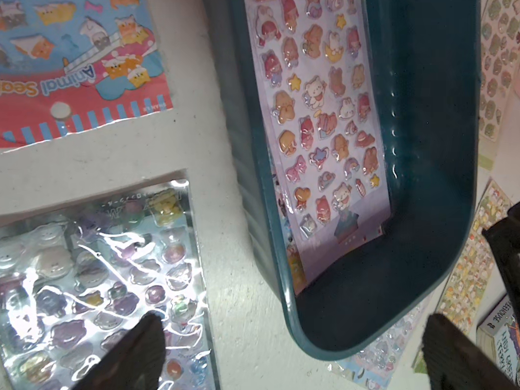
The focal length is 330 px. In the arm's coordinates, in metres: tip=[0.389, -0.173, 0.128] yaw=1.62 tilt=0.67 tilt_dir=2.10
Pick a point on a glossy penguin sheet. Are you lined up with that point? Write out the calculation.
Glossy penguin sheet: pixel (76, 270)
Going straight down, the gripper lands at: (179, 215)
Gap right in the image ≈ -0.051 m
Gap up in the image ≈ -0.017 m
Image right, in the arm's axes = (cos(yaw), sin(yaw)) = (cos(1.62), sin(1.62)) = (-0.049, 0.999)
Image up, in the arm's axes = (-sin(yaw), cos(yaw)) = (-0.999, -0.049)
Move = gap right × image right + gap up × image up = -0.051 × (-0.049, 0.999) + (-0.017) × (-0.999, -0.049) = (0.019, -0.050) m
New position = tip + move = (0.389, -0.173) + (0.019, -0.050) = (0.408, -0.223) m
Length of the move = √(0.019² + (-0.050)²) = 0.053 m
Lined up (within 0.02 m)? 0.053 ≥ 0.02, so no
